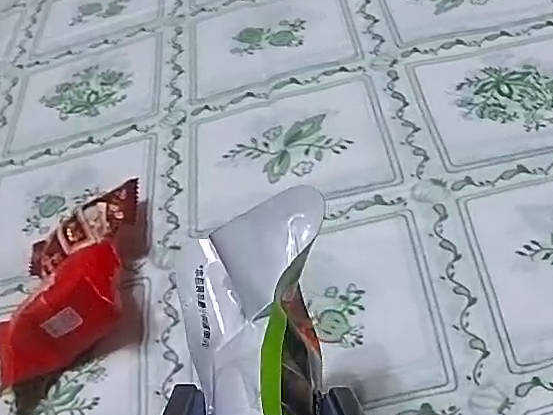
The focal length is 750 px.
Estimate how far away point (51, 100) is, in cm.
38.7
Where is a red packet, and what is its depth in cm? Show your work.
Pixel: (61, 321)
Edges: (35, 293), (89, 346)
Size in pixels = sqrt((89 - 35)^2 + (346 - 293)^2) = 76 px
Real size ≈ 2.6 cm
Depth = focal length * real size / size in pixels = 750 * 2.6 / 76 = 25.7 cm
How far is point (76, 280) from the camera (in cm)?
24.7
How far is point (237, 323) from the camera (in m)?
0.131
